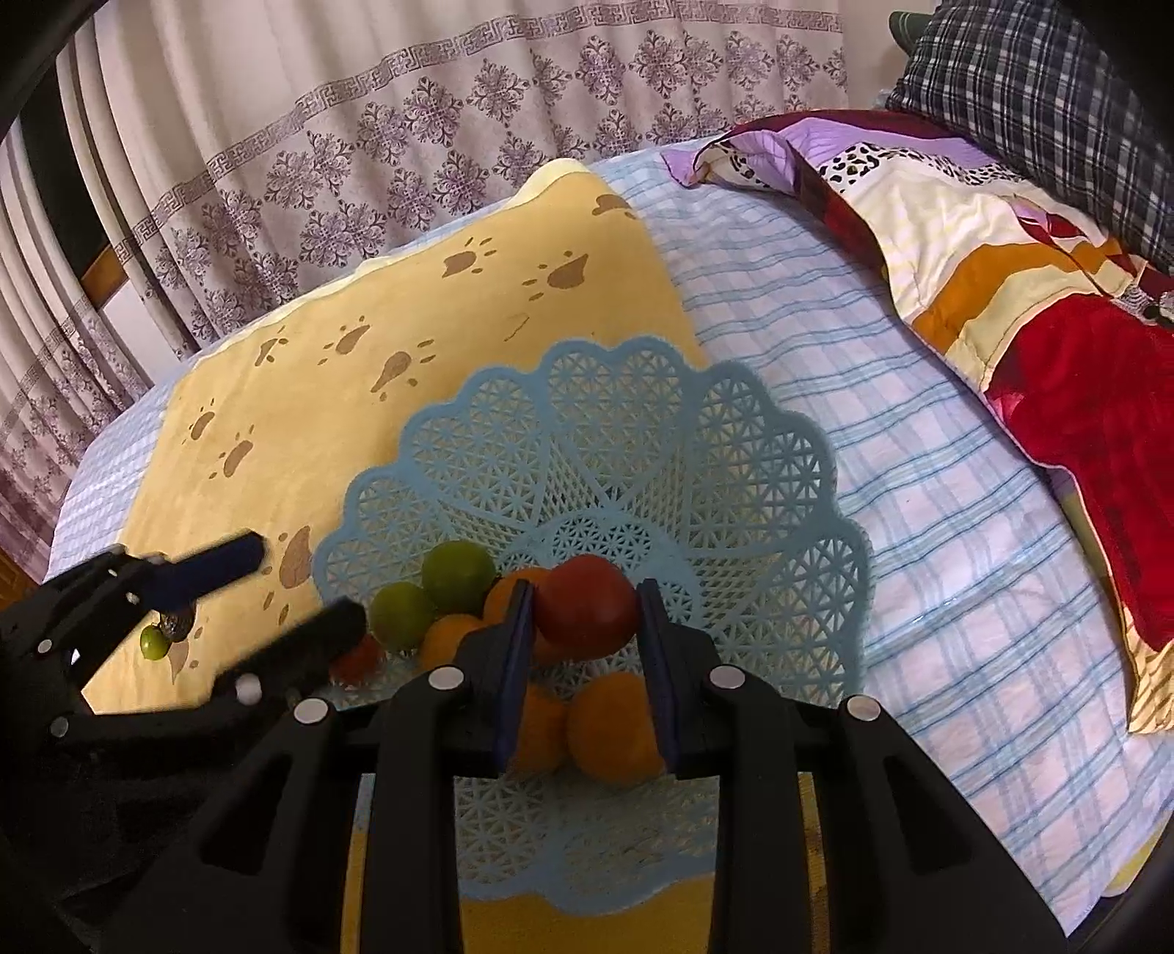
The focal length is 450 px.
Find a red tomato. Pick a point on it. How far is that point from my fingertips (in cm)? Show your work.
Where the fingertips would meet: pixel (586, 605), depth ≈ 12.9 cm
Red tomato: pixel (585, 607), depth ≈ 10.9 cm
Ahead = object depth - fingertip depth = 10.9 - 12.9 = -2.0 cm
Right of the fingertips ≈ 0.0 cm
Down from the fingertips ≈ -0.5 cm
Total distance = √(ahead² + right² + down²) = √((-2.0)² + 0.0² + (-0.5)²) = 2.1 cm
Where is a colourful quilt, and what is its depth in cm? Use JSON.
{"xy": [882, 183], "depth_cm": 20.8}
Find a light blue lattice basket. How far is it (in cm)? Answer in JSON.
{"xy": [646, 461], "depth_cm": 20.1}
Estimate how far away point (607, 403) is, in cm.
20.3
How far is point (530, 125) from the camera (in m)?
0.61
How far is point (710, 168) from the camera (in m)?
0.39
